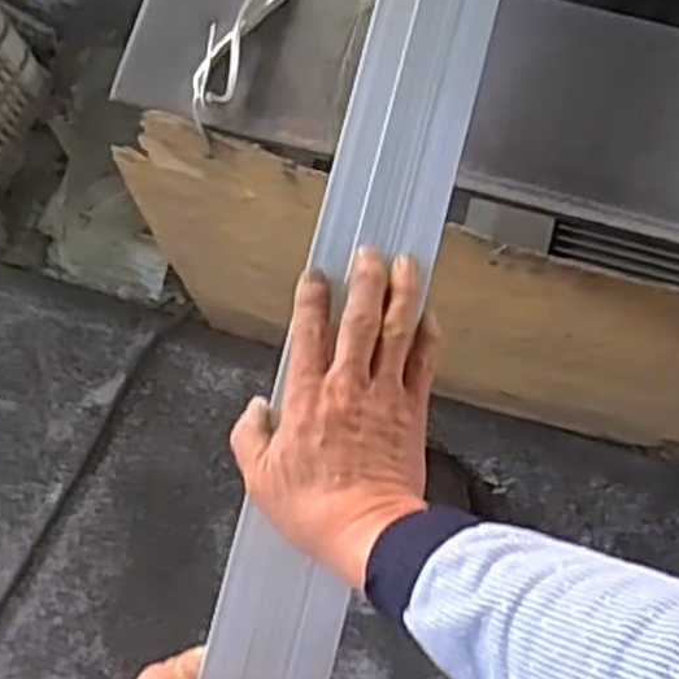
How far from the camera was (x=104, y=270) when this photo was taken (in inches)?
57.59

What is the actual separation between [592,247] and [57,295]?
0.823 meters

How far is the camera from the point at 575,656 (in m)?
0.402

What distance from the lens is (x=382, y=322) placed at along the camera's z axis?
22.65 inches

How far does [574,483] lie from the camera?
1436 mm

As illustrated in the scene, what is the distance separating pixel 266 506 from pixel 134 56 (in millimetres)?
352

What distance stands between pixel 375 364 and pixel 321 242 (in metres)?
0.088

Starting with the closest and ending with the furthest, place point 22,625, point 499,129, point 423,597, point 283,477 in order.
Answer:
1. point 423,597
2. point 283,477
3. point 499,129
4. point 22,625

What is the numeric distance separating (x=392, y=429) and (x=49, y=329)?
3.400ft

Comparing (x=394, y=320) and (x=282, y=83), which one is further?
(x=282, y=83)

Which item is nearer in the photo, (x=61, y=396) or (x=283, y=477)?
(x=283, y=477)

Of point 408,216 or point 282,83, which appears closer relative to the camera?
point 408,216

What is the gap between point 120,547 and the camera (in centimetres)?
143.8

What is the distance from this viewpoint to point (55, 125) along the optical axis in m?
1.548

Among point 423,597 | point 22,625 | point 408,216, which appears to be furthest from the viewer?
point 22,625

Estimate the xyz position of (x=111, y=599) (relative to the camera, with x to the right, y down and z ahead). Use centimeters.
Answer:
(-33.8, 38.4, 143.0)

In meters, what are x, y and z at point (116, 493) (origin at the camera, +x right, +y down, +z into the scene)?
(-0.333, 0.230, 1.436)

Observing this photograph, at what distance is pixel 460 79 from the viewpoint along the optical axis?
0.613m

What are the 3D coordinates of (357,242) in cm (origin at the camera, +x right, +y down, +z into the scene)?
(1.2, -6.2, 60.0)

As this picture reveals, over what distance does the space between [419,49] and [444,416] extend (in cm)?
88.0

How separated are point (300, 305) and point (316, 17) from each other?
0.244m

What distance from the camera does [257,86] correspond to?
68.4 cm

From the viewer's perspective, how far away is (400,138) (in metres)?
0.610
